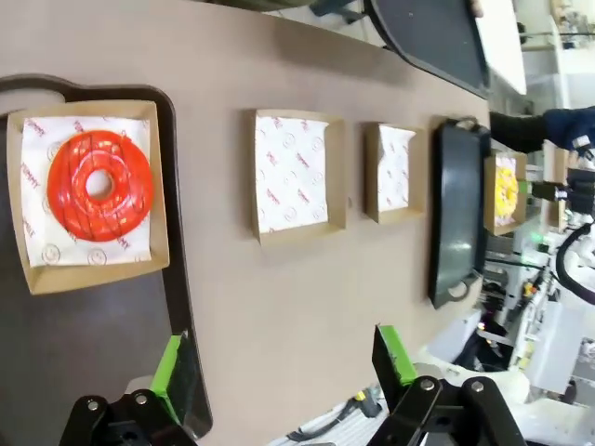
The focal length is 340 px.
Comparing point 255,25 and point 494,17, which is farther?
point 494,17

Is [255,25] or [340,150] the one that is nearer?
[255,25]

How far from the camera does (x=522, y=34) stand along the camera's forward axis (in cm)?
271.7

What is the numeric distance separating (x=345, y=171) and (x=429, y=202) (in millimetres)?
272

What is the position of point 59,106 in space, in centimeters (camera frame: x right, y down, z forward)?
(-19.0, -9.7, 21.1)

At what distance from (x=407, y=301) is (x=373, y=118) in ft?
1.137

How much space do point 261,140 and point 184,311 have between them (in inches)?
7.82

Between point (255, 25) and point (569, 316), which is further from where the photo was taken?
point (569, 316)

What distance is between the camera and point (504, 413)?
7.2 centimetres

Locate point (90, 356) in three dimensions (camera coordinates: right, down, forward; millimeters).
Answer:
(-205, 128, 273)

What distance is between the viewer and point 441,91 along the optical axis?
595 mm

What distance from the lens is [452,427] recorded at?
0.278ft

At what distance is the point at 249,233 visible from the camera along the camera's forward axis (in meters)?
0.376

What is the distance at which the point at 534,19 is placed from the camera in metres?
2.542

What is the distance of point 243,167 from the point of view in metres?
0.358

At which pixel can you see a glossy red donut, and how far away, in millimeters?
[99,184], 235 millimeters

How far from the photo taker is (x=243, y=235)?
37.2 cm

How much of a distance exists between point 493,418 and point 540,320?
104.66 inches
